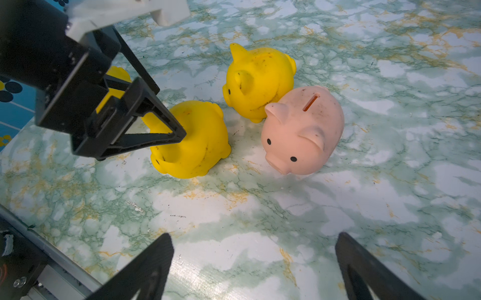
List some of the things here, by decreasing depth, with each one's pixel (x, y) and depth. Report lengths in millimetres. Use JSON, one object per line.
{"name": "yellow piggy bank", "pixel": [256, 78], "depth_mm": 240}
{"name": "yellow piggy bank", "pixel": [205, 142], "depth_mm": 230}
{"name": "pink piggy bank", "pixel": [301, 131], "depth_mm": 187}

